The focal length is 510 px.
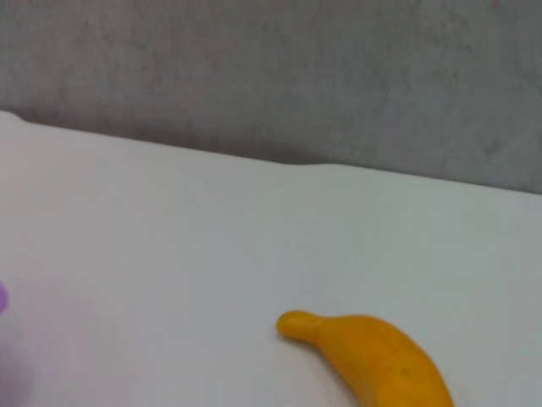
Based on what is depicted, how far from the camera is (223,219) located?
42.5 centimetres

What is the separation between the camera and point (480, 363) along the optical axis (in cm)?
29.4

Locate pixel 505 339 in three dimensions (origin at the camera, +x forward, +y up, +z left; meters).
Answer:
(0.315, -0.082, -0.139)

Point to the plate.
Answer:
(2, 298)

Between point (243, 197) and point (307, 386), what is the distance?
0.744 ft

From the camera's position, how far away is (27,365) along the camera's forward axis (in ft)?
0.868

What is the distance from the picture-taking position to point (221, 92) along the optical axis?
1.854 feet

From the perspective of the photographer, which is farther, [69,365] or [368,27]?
[368,27]

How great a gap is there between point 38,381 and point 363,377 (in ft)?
0.524

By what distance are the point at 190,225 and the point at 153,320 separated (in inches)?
4.70

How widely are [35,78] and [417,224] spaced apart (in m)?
0.479

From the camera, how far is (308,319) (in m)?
0.295

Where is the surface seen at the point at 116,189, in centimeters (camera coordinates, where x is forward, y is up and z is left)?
(46.0, 1.4, 14.3)

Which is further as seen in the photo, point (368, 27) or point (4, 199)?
point (368, 27)

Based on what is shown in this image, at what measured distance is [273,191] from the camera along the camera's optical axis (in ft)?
1.579

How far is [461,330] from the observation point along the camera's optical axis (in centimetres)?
31.9

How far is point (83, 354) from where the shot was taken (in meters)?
0.275

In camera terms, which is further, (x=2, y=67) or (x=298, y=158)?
(x=2, y=67)
